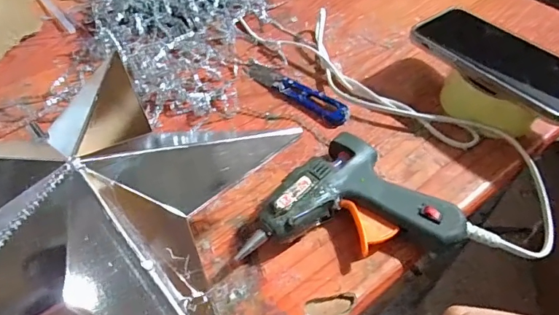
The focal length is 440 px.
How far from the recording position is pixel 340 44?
0.48 metres

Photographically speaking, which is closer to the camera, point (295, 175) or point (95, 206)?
point (95, 206)

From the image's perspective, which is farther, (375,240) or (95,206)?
(375,240)

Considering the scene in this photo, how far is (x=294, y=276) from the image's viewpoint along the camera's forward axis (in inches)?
11.77

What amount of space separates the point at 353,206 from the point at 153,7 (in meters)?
0.31

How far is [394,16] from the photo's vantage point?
523 millimetres

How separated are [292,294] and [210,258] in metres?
0.06

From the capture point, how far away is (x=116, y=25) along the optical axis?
0.44 m

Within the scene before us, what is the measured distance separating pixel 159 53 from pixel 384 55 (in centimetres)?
23.6

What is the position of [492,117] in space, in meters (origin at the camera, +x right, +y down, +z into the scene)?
(0.182, -0.035, 0.381)

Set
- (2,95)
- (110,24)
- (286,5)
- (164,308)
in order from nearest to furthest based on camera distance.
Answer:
1. (164,308)
2. (2,95)
3. (110,24)
4. (286,5)

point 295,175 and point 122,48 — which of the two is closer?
point 295,175

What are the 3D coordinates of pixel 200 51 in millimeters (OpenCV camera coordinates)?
(-81, -108, 436)

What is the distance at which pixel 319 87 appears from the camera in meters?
0.43

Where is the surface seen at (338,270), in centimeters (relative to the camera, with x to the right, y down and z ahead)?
(4.0, 7.6, 30.3)

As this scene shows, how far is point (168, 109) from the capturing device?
391 millimetres

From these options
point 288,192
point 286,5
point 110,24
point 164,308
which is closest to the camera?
point 164,308

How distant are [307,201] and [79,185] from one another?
0.15 metres

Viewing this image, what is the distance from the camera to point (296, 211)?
0.977ft

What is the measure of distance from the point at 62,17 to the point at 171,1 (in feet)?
0.43

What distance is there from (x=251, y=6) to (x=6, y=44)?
26.9 cm

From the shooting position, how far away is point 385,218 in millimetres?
313

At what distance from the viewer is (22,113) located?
0.38 metres
